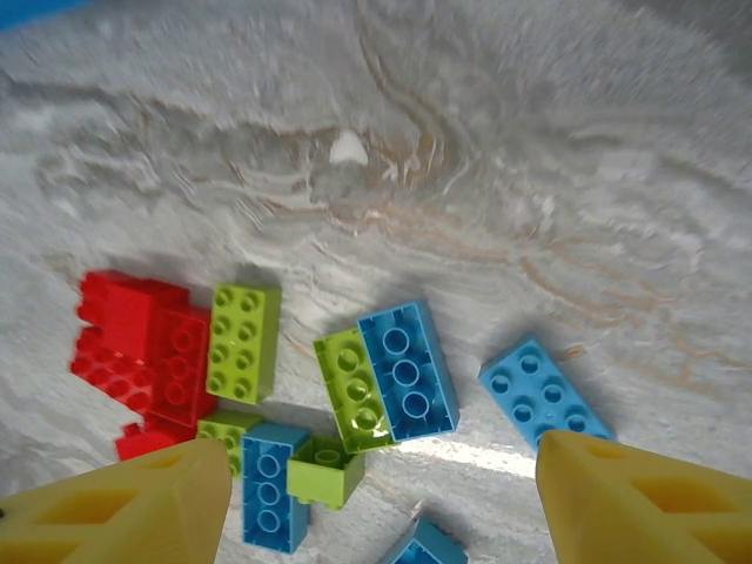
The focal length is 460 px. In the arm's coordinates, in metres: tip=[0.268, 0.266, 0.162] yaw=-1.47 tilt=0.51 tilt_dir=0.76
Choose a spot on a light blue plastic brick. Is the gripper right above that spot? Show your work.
Light blue plastic brick: pixel (401, 335)
Spot straight below the gripper: (474, 338)
Offset right in the image: about -0.034 m
Offset up in the image: about 0.003 m
Image right, in the arm's axes = (cos(yaw), sin(yaw)) = (cos(-1.47), sin(-1.47)) = (0.101, -0.995)
Image up, in the arm's axes = (-sin(yaw), cos(yaw)) = (0.995, 0.101)
Move = offset right * image right + offset up * image up = -0.034 * (0.101, -0.995) + 0.003 * (0.995, 0.101) = (0.000, 0.034) m
Goal = tip + move = (0.268, 0.266) + (0.000, 0.034) = (0.268, 0.300) m
Distance to move = sqrt(0.000^2 + 0.034^2) = 0.034 m
Lined up (within 0.02 m)? 0.034 >= 0.02, so no
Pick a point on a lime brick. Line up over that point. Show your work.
Lime brick: pixel (243, 311)
Spot straight below the gripper: (474, 338)
Offset right in the image: about -0.116 m
Offset up in the image: about 0.016 m
Image right, in the arm's axes = (cos(yaw), sin(yaw)) = (cos(-1.47), sin(-1.47)) = (0.101, -0.995)
Image up, in the arm's axes = (-sin(yaw), cos(yaw)) = (0.995, 0.101)
Move = offset right * image right + offset up * image up = -0.116 * (0.101, -0.995) + 0.016 * (0.995, 0.101) = (0.004, 0.117) m
Goal = tip + move = (0.268, 0.266) + (0.004, 0.117) = (0.272, 0.383) m
Distance to move = sqrt(0.004^2 + 0.117^2) = 0.117 m
Lined up before the move (within 0.02 m)? 0.117 >= 0.02, so no
